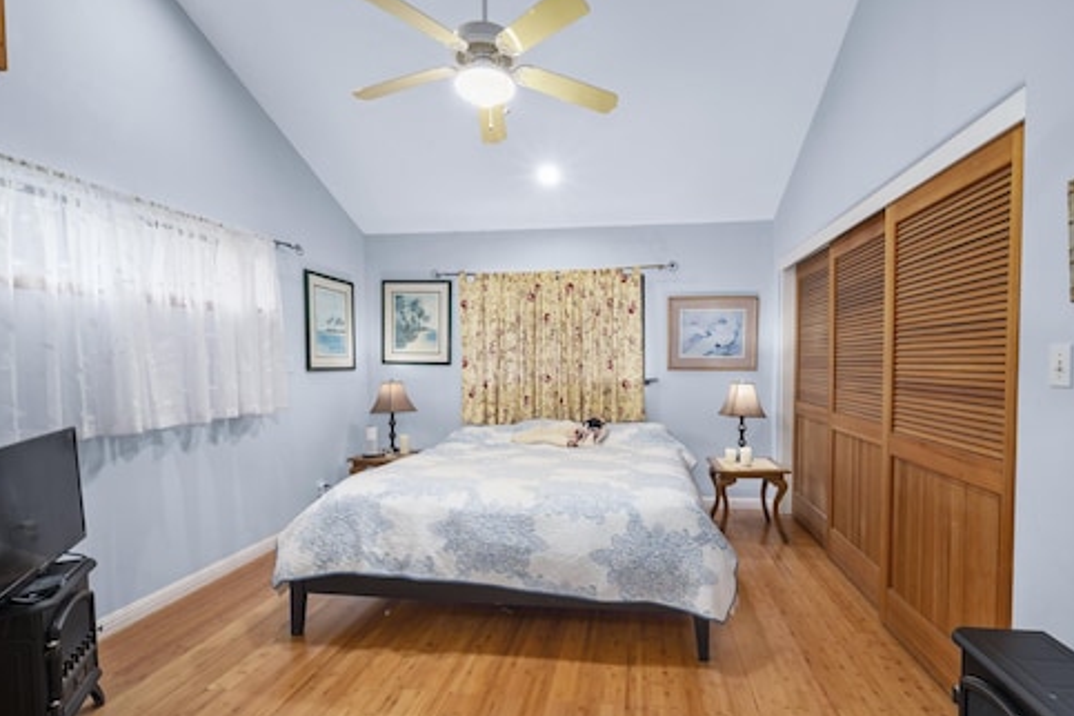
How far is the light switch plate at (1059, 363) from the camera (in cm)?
143.4
